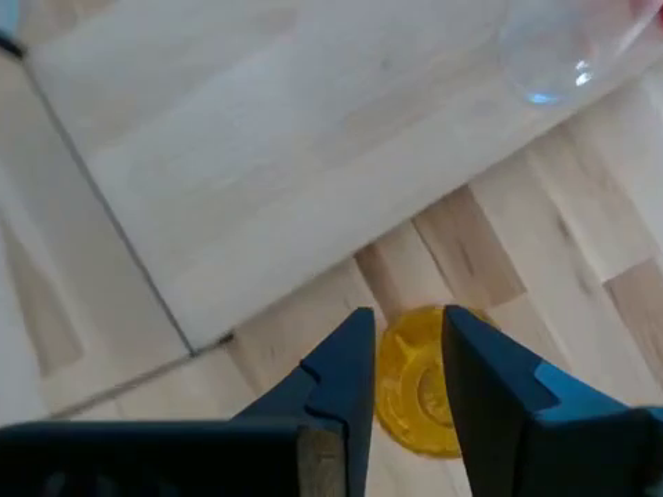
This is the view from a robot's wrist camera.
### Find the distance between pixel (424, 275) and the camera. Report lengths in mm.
Estimated at 286 mm.

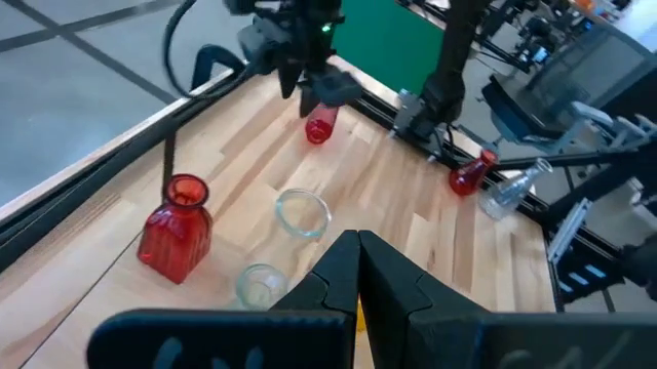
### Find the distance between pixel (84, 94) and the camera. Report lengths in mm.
Estimated at 1527 mm.

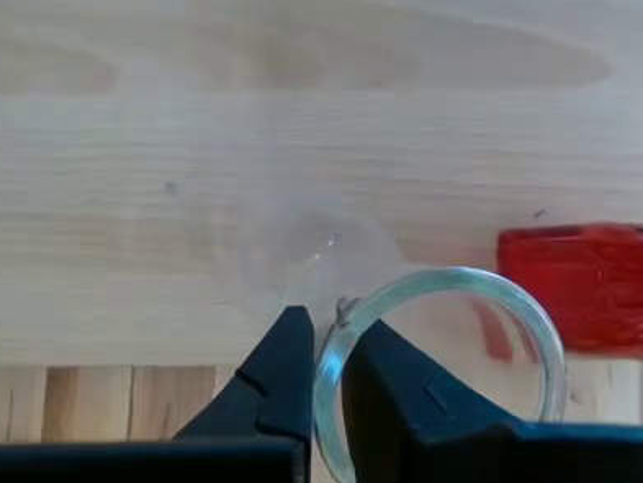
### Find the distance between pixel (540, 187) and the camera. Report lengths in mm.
Estimated at 255 mm.

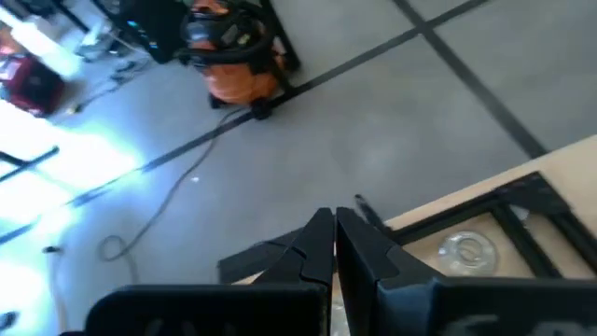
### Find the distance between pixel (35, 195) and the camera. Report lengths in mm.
Estimated at 2474 mm.

